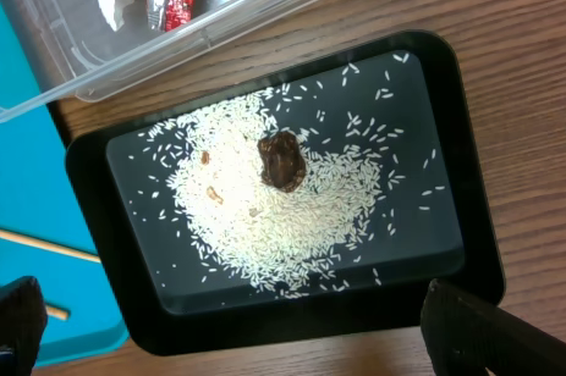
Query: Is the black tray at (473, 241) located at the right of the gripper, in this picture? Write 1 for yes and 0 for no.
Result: 1
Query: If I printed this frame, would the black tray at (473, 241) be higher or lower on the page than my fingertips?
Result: higher
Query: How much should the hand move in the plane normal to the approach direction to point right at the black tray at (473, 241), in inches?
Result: 6.6 right and 3.8 down
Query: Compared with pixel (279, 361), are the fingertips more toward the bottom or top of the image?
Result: top
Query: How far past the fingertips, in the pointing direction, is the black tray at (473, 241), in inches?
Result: 6.0
